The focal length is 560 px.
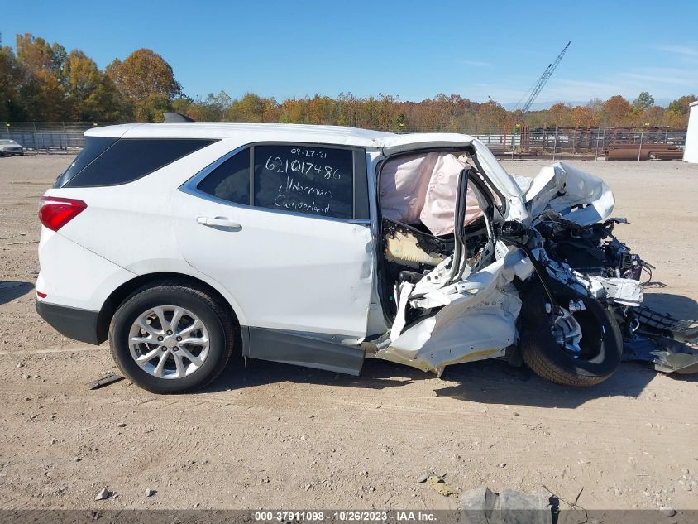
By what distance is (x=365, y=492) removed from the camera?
3.11m

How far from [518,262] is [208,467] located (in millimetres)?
2498

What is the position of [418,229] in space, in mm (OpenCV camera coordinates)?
(566, -265, 4550)

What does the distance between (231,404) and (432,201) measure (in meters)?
2.26

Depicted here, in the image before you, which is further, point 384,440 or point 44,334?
point 44,334

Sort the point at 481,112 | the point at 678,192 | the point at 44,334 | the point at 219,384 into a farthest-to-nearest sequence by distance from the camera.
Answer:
the point at 481,112 > the point at 678,192 > the point at 44,334 > the point at 219,384

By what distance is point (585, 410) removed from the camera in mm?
4011

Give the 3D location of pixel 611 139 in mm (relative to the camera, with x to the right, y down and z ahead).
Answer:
(19128, -8919, 40423)

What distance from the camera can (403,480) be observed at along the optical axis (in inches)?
126

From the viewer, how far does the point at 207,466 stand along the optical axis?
331 centimetres

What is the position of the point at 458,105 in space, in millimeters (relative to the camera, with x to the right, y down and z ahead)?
(12603, -17981, 63833)

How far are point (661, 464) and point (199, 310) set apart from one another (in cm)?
313

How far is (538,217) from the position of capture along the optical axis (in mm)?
4921

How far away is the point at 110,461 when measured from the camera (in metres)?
3.33

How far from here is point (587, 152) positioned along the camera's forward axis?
40018 millimetres

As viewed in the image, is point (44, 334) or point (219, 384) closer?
point (219, 384)

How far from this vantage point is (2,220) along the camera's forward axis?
435 inches

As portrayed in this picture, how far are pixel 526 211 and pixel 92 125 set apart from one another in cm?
5962

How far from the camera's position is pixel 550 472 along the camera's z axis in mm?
3304

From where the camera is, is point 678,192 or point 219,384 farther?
point 678,192

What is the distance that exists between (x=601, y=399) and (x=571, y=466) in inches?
39.4

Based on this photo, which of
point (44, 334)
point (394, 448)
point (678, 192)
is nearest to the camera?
point (394, 448)

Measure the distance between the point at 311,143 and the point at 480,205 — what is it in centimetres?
132
